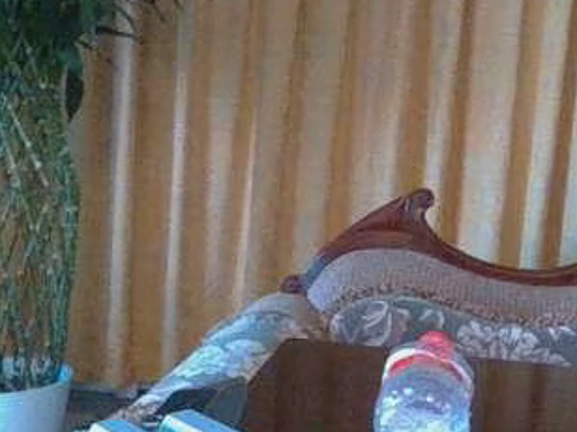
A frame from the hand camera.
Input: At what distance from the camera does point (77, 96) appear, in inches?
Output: roughly 83.2 in
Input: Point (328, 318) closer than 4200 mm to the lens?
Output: yes
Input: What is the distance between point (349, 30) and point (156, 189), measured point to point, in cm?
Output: roughly 85.0 cm
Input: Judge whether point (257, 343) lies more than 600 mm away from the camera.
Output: yes
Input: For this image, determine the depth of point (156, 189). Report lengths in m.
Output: roughly 2.609 m
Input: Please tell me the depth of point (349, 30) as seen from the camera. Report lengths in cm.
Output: roughly 242.6 cm
